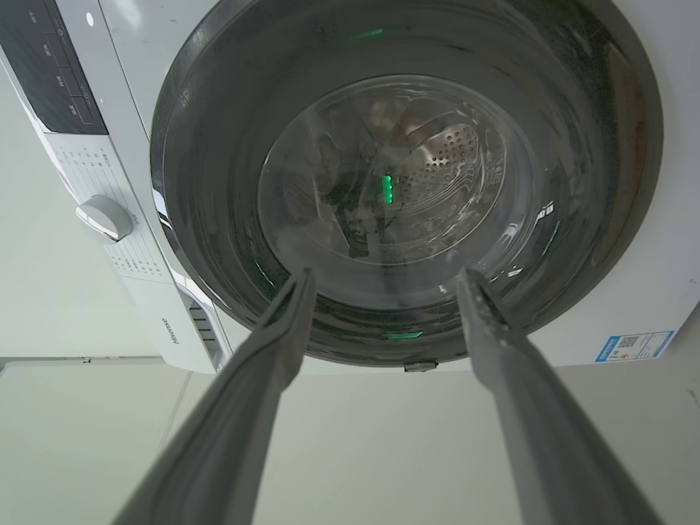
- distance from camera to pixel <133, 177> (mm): 394
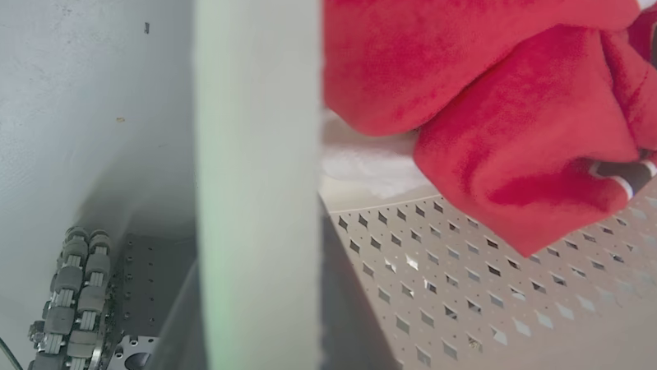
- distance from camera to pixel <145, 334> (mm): 343
